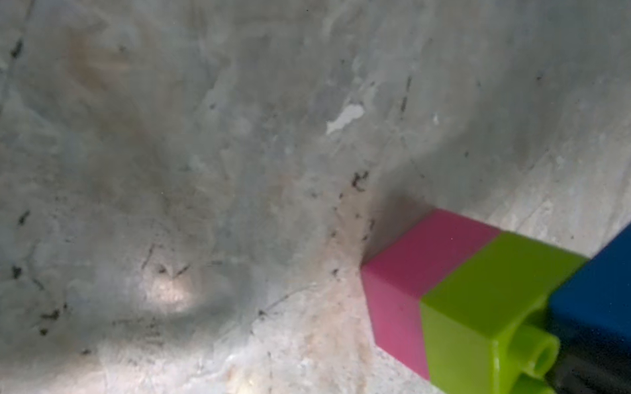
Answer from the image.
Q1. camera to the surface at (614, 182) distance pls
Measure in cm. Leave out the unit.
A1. 21.4

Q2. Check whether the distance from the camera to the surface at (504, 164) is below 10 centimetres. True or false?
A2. False

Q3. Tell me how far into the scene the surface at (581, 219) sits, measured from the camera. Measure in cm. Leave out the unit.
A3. 20.7

